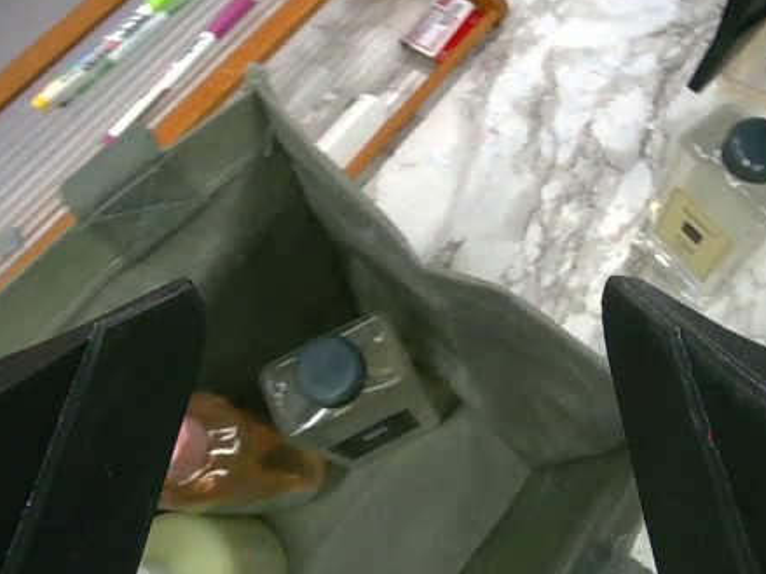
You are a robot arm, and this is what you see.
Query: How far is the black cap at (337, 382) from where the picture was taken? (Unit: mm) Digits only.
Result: 331
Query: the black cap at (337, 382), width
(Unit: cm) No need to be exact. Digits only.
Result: 4
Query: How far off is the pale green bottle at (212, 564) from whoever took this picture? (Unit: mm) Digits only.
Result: 359
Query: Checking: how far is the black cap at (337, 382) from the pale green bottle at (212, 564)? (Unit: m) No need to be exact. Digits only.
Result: 0.13
